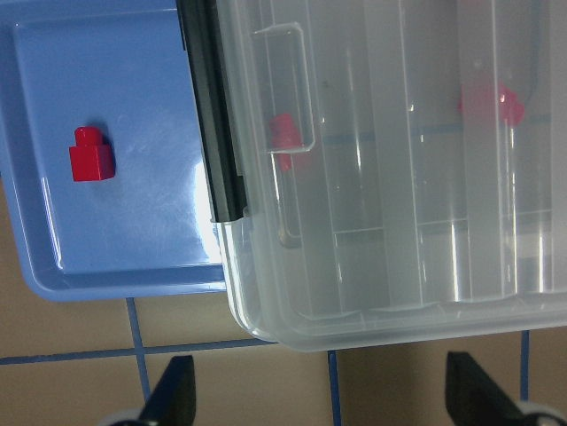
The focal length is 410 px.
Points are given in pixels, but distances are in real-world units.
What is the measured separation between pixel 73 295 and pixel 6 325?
0.433ft

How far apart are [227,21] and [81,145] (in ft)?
0.847

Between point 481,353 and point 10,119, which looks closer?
point 10,119

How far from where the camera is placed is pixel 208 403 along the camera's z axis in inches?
21.54

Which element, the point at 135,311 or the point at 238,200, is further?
the point at 135,311

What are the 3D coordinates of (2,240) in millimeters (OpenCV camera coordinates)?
(-350, 34, 500)

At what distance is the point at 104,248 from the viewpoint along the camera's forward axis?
49.8cm

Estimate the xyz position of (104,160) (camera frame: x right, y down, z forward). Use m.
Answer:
(-0.207, -0.058, 0.461)

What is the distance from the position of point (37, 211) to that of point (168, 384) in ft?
1.463

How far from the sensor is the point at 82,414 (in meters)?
0.555

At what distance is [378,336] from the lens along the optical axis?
1.035 feet

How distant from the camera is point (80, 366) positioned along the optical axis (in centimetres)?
53.8

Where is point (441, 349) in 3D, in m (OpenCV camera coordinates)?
(0.192, 0.174, 0.527)

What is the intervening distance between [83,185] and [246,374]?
30.9 cm

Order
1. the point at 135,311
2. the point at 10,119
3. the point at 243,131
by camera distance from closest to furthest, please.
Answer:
the point at 243,131, the point at 10,119, the point at 135,311

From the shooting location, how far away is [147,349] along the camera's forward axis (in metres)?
0.531

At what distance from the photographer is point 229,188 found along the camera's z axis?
0.965ft

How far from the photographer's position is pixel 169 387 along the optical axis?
0.118 m

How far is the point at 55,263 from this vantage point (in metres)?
0.499

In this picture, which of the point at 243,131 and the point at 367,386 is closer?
the point at 243,131

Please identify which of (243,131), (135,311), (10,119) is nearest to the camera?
(243,131)

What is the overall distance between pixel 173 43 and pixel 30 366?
45.0cm

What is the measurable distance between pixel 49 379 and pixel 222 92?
0.483 meters
